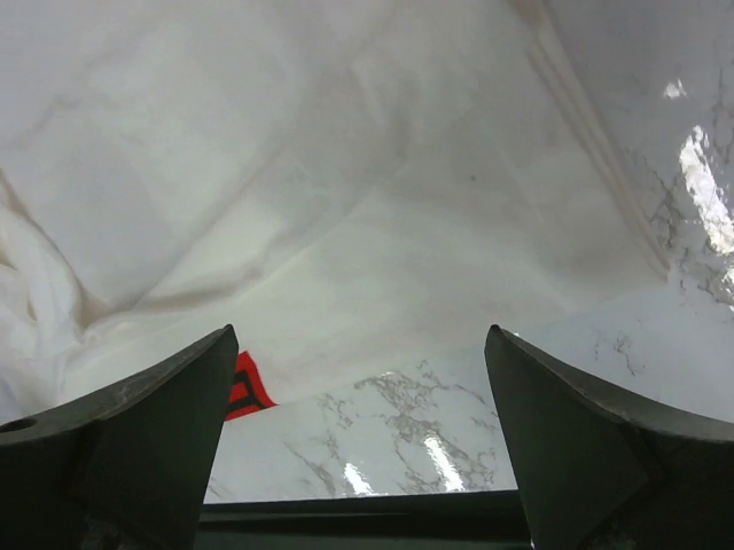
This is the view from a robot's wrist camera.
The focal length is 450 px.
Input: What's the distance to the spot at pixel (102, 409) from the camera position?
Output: approximately 0.082 meters
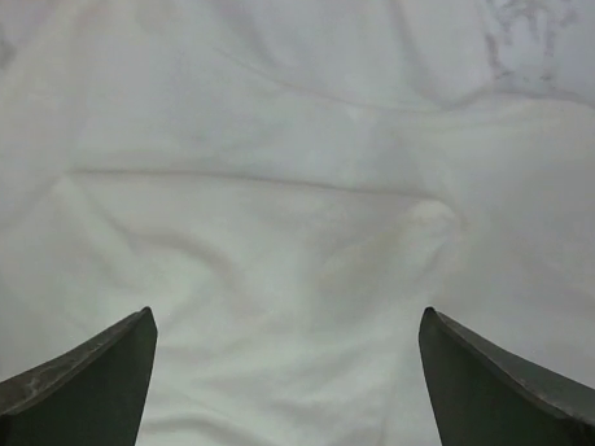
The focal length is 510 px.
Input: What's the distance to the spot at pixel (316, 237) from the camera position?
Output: approximately 0.272 meters
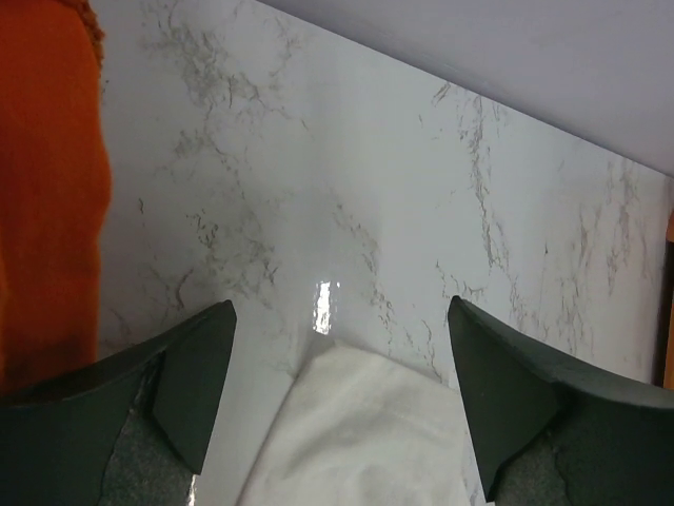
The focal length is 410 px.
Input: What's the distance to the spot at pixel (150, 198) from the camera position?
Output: approximately 0.132 meters
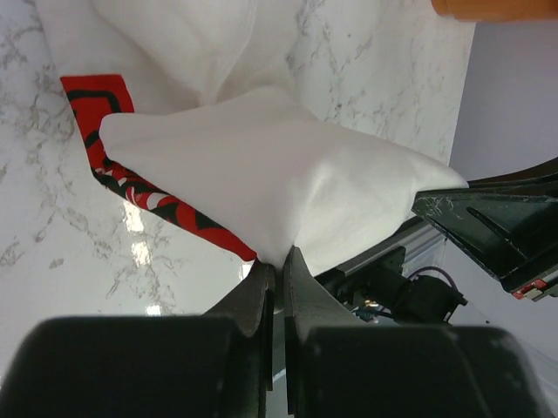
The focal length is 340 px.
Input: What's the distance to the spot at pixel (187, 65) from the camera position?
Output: approximately 0.285 meters
